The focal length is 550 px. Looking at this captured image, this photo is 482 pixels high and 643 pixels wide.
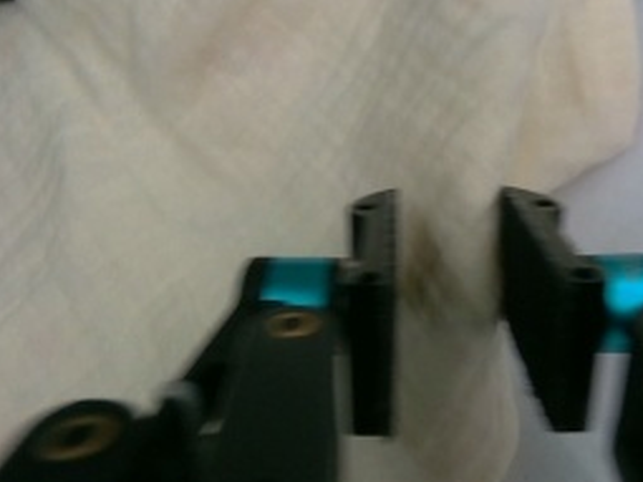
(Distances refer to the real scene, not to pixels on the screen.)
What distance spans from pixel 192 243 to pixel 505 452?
9.5 cm

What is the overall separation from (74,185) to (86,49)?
0.169ft

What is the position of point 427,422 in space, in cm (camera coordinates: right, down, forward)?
(1.8, 3.1, 9.2)

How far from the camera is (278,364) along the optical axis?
0.064 metres

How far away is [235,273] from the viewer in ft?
0.467

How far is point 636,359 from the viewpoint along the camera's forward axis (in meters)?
0.062

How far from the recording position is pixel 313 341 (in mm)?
67

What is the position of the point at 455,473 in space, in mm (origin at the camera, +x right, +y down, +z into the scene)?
(22, 38, 89)

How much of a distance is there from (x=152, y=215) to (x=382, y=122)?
2.76 inches

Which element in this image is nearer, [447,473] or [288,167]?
[447,473]

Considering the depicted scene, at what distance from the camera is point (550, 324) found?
74 millimetres

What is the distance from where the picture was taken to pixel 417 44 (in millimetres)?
134

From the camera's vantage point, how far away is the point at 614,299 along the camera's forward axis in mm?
69

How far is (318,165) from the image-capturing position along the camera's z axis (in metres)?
0.137

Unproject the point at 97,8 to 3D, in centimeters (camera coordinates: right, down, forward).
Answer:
(-7.3, -7.6, 18.7)

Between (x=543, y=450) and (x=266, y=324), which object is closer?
(x=266, y=324)

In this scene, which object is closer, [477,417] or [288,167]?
[477,417]

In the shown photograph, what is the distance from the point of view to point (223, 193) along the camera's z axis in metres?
0.153

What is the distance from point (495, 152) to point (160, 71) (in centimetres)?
11.0

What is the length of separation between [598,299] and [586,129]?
7.1 cm

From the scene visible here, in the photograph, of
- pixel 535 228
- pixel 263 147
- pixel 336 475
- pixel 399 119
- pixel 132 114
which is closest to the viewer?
pixel 336 475

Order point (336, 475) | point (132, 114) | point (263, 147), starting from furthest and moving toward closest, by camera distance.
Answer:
point (132, 114) → point (263, 147) → point (336, 475)

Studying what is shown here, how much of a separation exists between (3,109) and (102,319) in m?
0.093
